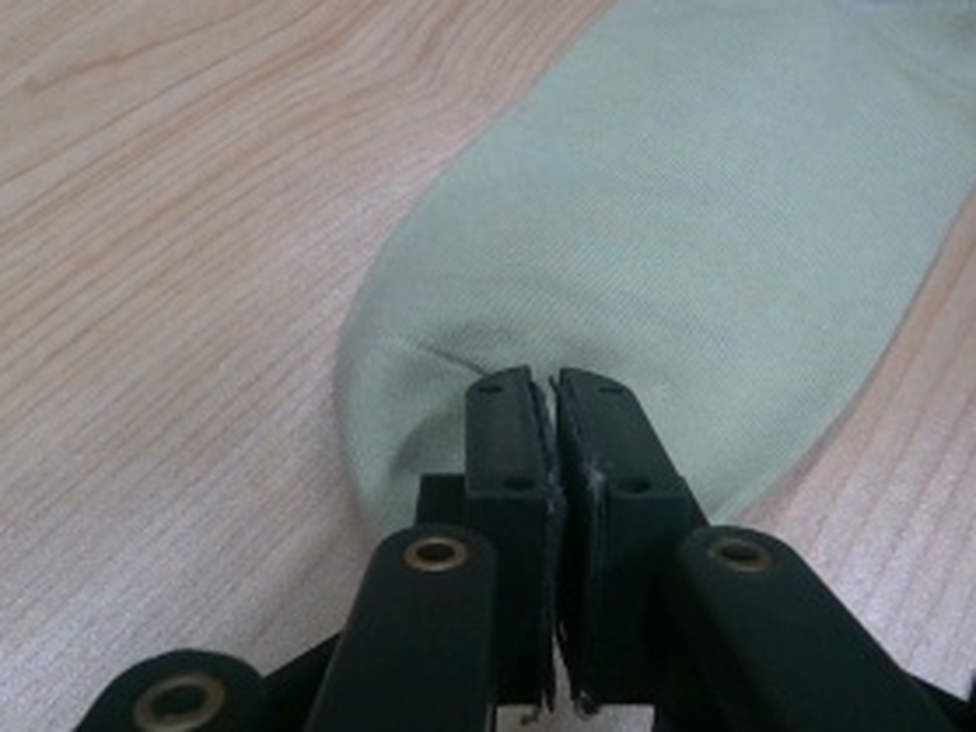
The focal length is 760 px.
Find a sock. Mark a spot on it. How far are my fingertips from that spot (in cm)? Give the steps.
Where the fingertips would meet: at (537, 460), depth ~ 11.4 cm
Sock: at (676, 239), depth ~ 13.1 cm
Forward = object depth - fingertip depth = 13.1 - 11.4 = 1.7 cm
Right of the fingertips ~ 2.6 cm
Down from the fingertips ~ -3.7 cm
Total distance = sqrt(forward**2 + right**2 + down**2) = sqrt(1.7**2 + 2.6**2 + (-3.7)**2) = 4.8 cm
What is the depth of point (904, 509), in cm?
11.6
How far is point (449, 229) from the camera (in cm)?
12.5
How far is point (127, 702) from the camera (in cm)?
5.8
